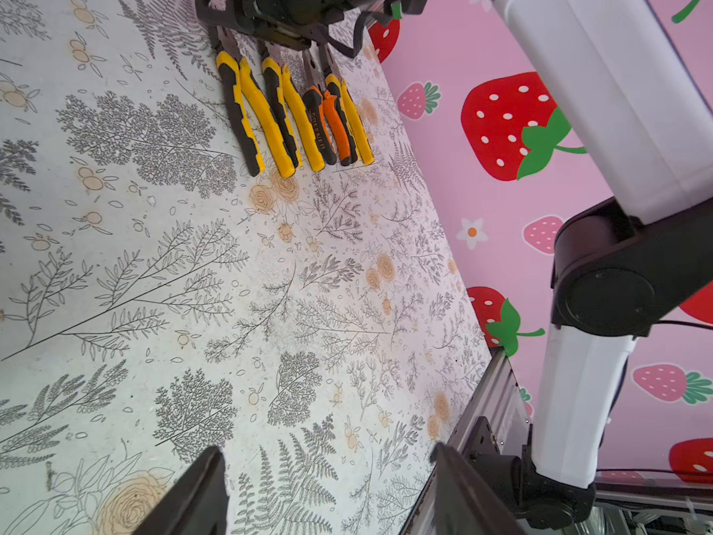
- tool tip to the pliers near [234, 67]: 338 millimeters
